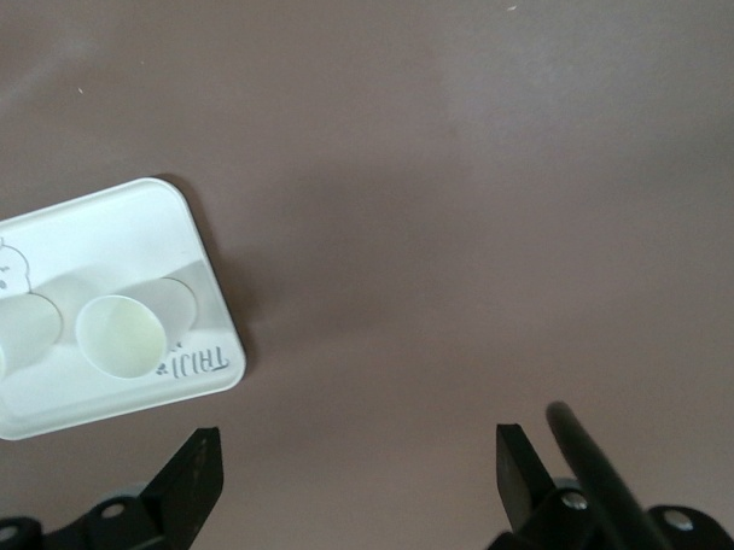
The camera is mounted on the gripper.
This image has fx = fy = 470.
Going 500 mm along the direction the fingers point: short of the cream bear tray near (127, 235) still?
No
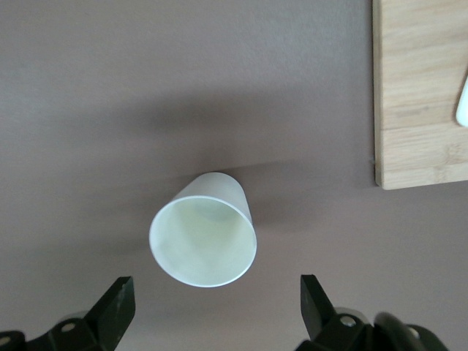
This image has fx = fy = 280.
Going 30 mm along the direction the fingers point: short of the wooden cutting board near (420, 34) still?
Yes
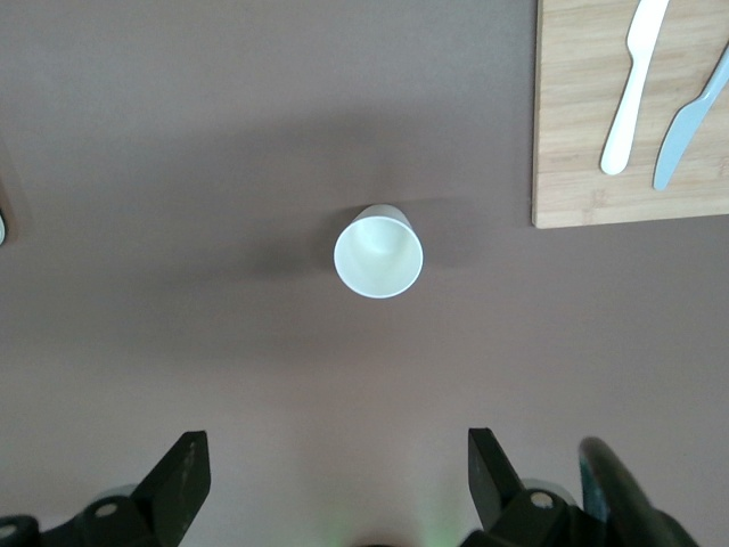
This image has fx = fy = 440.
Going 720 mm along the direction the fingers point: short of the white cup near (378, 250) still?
No
